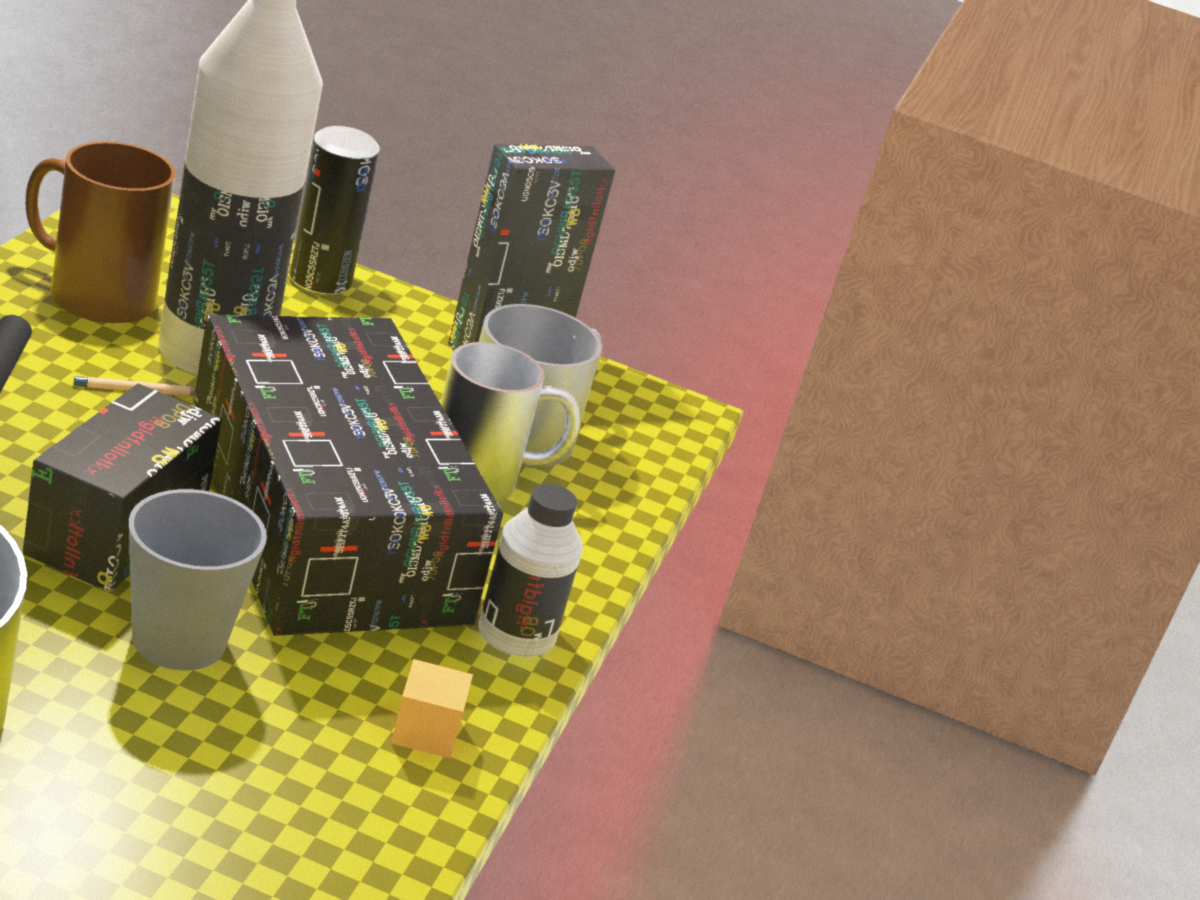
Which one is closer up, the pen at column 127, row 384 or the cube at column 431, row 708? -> The cube.
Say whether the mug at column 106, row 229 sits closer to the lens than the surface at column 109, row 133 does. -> Yes.
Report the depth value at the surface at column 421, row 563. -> 1.29 m.
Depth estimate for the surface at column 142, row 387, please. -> 1.35 m.
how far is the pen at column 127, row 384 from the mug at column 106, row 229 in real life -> 0.13 m.
